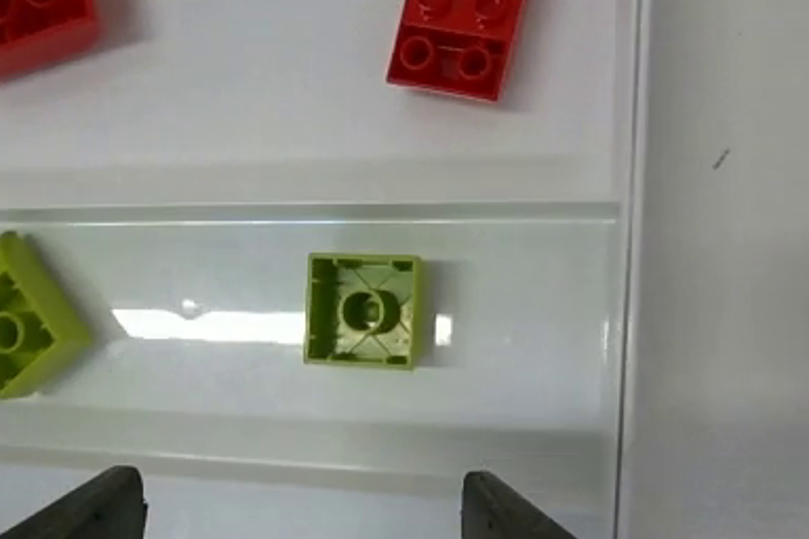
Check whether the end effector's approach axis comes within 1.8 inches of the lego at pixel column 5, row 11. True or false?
False.
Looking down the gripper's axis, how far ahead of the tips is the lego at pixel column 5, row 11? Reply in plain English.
Along where the gripper points, the separation between its tips and the lego at pixel column 5, row 11 is 175 millimeters.
